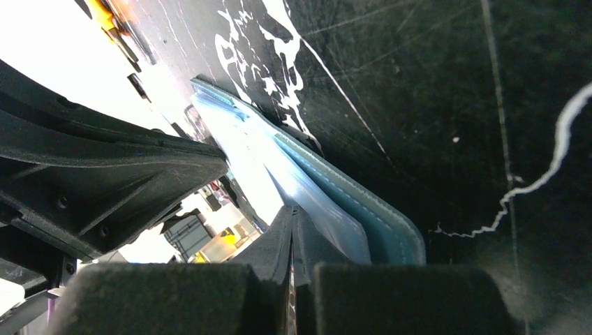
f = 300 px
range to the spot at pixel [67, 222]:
5.4 inches
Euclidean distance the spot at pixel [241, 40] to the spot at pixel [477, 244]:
3.2 inches
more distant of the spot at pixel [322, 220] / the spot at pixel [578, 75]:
the spot at pixel [322, 220]
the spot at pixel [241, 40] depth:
3.6 inches
